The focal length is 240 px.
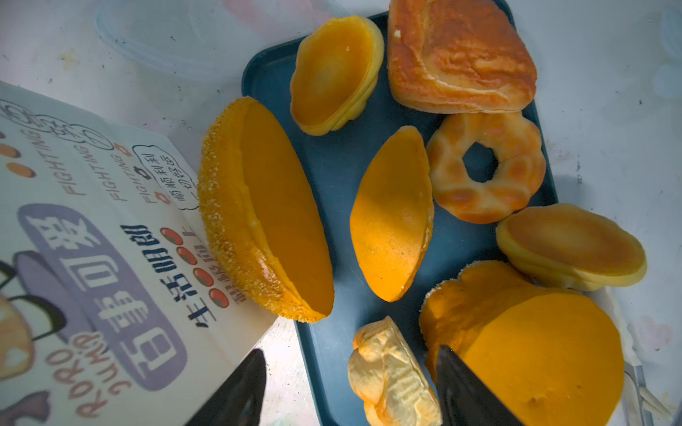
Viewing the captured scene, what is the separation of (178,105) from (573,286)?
394 mm

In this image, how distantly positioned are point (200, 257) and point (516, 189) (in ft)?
0.86

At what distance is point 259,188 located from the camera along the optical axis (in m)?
0.17

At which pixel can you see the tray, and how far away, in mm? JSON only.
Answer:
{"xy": [332, 166], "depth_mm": 243}

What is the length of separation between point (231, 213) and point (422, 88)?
6.82 inches

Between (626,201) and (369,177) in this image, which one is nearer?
(369,177)

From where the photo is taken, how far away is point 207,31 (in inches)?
9.91

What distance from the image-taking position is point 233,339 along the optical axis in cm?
14.9

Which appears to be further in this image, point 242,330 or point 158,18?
point 158,18

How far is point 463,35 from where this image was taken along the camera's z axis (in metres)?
0.18

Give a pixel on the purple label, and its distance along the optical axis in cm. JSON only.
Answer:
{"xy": [99, 295], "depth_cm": 10.4}

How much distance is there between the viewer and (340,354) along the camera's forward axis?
0.25 m

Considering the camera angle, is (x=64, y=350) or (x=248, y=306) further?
(x=248, y=306)

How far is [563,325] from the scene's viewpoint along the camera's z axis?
15.3 centimetres

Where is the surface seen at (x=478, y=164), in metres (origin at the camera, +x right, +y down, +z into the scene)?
(0.130, -0.054, 0.237)

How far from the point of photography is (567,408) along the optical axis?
0.16 metres

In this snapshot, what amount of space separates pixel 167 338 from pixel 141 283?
0.03 m

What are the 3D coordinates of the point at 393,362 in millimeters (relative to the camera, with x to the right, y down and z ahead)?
(33, 94, 173)

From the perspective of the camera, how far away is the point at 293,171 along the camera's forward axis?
0.21 meters
